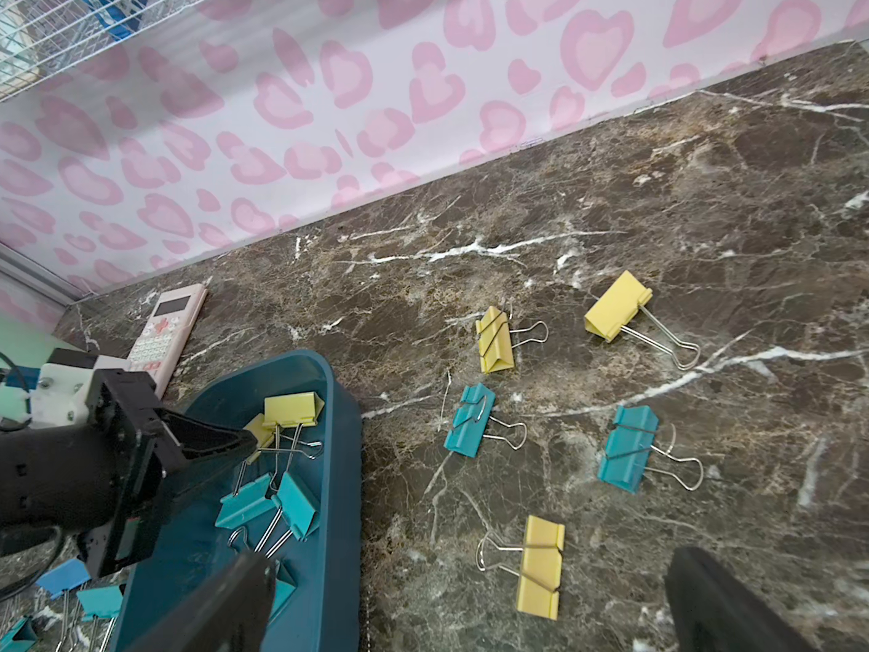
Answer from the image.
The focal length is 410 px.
the yellow clip near (494, 341) side relative to gripper (left/right) = right
the yellow clip near (494, 341) along-axis offset from the fingertips (centimeters) = 24.1
